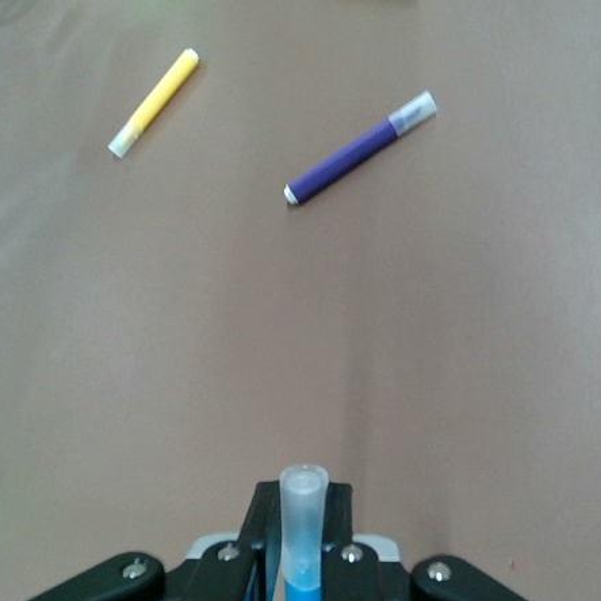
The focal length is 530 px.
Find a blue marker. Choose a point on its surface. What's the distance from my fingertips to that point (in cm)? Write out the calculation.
Where the fingertips would meet: at (307, 517), depth ≈ 16.4 cm
Blue marker: at (421, 107), depth ≈ 39.4 cm
Ahead = object depth - fingertip depth = 39.4 - 16.4 = 23.0 cm
Right of the fingertips ≈ 7.1 cm
Down from the fingertips ≈ -22.5 cm
Straight-line distance = √(ahead² + right² + down²) = √(23.0² + 7.1² + (-22.5)²) = 32.9 cm
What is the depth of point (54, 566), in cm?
37.3
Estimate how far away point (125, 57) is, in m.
0.596
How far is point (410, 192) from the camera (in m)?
0.378
